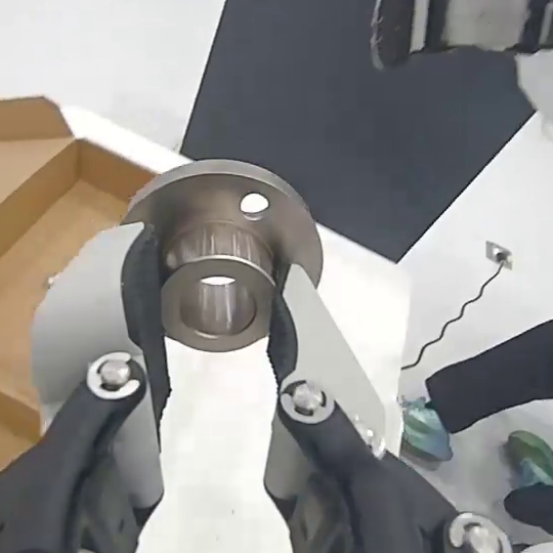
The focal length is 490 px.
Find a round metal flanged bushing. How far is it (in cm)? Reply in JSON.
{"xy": [228, 225], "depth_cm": 12.7}
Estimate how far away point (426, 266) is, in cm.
188.3
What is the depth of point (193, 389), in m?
0.526
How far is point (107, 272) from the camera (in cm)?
10.8
